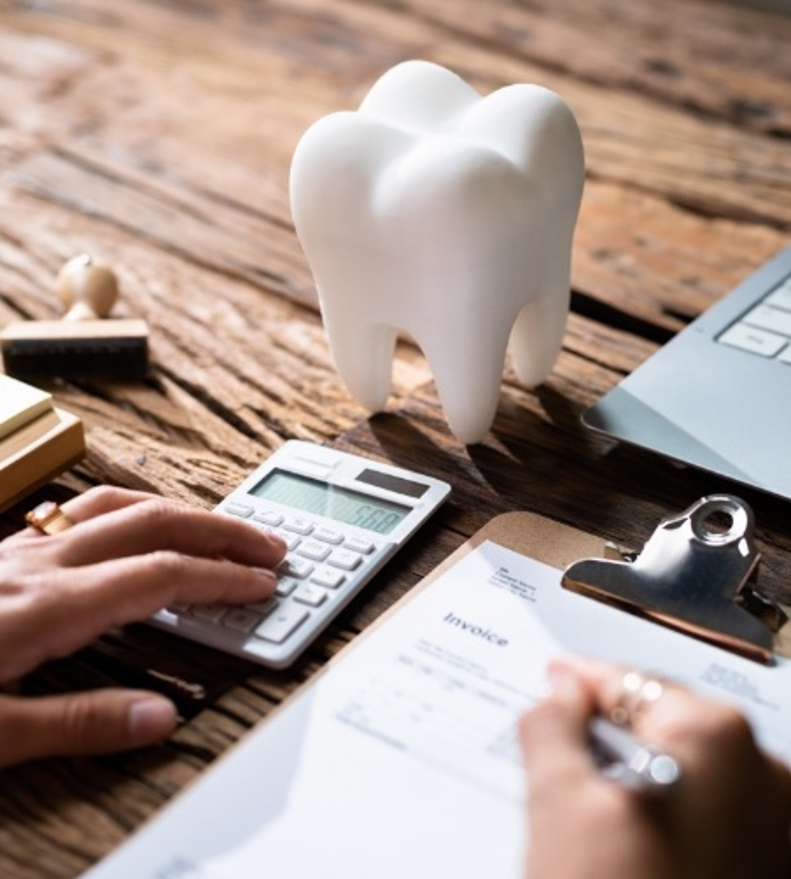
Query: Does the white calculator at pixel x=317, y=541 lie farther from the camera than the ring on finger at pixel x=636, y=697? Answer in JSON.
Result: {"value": true}
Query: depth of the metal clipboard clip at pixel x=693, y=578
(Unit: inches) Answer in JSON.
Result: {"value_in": 31}
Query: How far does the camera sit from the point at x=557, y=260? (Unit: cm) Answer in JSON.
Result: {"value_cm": 88}
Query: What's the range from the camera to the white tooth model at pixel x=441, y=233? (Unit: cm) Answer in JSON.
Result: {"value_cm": 83}
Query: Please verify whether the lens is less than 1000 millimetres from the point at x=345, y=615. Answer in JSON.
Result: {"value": true}
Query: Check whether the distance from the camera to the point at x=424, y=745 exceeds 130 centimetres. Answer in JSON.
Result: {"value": false}
